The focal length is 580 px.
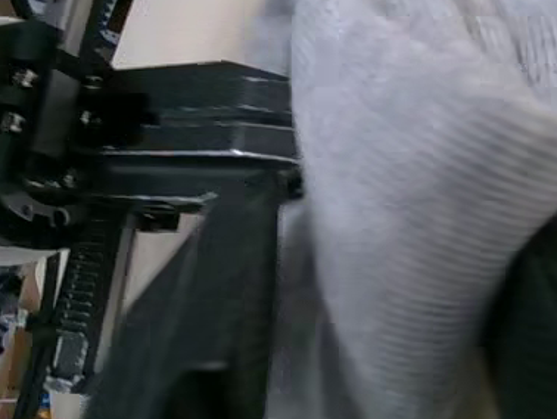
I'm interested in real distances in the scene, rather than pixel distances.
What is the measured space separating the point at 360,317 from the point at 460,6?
0.05m

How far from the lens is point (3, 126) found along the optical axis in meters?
0.12

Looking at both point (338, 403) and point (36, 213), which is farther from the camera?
point (36, 213)

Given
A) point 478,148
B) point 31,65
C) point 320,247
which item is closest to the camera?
point 478,148

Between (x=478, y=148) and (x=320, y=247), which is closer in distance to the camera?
(x=478, y=148)

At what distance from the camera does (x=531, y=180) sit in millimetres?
59

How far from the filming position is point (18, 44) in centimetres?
12.6

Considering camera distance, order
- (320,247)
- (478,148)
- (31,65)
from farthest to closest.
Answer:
(31,65) > (320,247) > (478,148)

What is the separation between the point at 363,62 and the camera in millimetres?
74

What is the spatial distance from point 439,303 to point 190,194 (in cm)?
7.0

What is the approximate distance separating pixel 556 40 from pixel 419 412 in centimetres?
5.9

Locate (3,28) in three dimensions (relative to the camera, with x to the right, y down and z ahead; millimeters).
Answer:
(-59, -39, 129)

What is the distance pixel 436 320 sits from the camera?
0.07m

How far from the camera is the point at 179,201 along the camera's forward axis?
12.8 cm

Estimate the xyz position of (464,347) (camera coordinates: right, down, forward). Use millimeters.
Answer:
(24, 18, 73)

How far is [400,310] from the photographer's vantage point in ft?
0.22

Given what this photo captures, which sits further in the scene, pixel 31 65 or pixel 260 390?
pixel 31 65

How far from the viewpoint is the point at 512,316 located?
0.212 ft

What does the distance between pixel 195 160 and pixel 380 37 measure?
56 mm

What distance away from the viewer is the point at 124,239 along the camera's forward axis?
0.508 ft

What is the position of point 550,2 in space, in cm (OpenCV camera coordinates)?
(4.6, -3.5, 9.1)

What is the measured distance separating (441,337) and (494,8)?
5.6 cm
